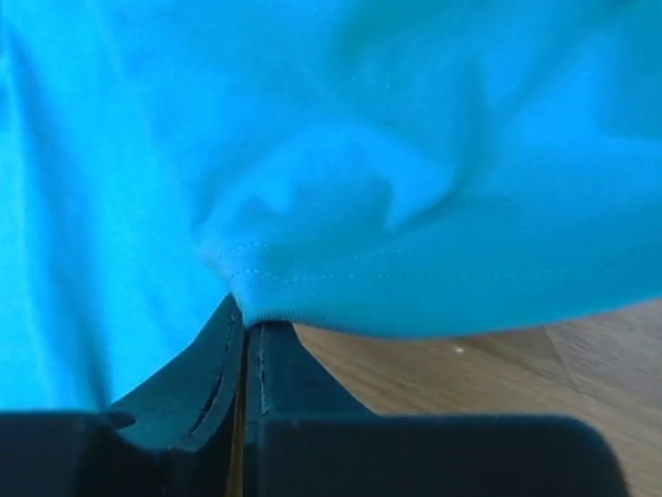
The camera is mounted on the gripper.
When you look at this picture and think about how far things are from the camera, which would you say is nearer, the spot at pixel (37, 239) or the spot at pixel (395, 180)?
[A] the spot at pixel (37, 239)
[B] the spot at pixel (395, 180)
B

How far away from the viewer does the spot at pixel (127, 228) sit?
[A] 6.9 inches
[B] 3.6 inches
A

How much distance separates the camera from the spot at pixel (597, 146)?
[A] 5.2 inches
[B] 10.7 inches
A

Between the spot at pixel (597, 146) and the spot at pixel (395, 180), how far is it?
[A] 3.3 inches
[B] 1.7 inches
B

